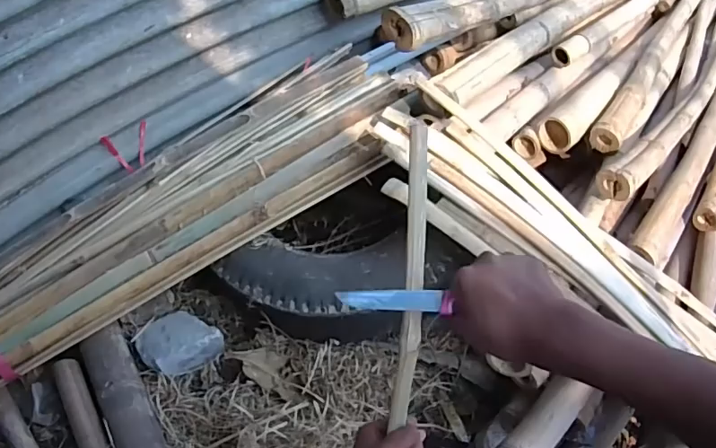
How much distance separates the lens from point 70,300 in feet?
2.511

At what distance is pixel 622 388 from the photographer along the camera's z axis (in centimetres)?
35.2

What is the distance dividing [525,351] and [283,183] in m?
0.562

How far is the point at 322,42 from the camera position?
1161 millimetres

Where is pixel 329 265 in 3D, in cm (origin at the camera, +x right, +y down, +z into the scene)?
(-4.5, 6.5, 86.3)

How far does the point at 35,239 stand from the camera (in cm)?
82.3

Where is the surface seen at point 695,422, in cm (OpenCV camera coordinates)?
(23.9, 12.7, 31.2)

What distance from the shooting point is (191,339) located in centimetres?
89.0

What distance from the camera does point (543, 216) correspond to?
800 mm

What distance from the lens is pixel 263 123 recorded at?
93.8 centimetres

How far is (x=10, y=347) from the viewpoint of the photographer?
731mm

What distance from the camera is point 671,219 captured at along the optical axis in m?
0.929

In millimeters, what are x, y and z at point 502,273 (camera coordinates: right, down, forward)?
(117, 38, 435)
